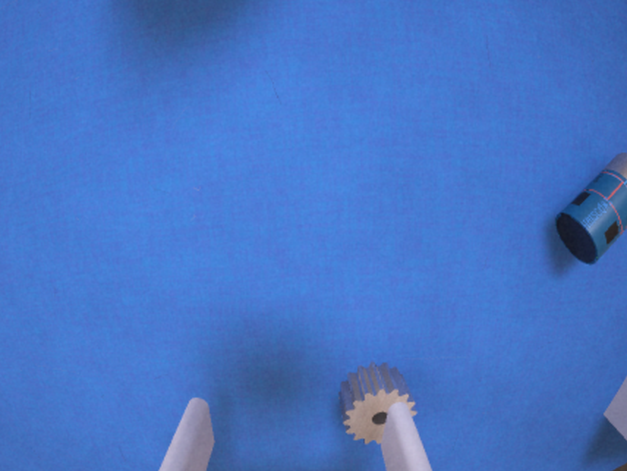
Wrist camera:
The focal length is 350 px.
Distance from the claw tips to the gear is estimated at 3.5 centimetres.
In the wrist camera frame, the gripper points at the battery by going up.
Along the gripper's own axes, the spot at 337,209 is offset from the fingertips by 1.3 centimetres right, 6.4 centimetres up and 3.8 centimetres forward.
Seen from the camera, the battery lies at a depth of 9.3 centimetres.
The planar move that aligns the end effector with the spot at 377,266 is 2.9 centimetres right and 4.3 centimetres up.
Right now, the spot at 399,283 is 6.5 centimetres from the gripper tips.
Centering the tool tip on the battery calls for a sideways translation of 12.0 centimetres right.
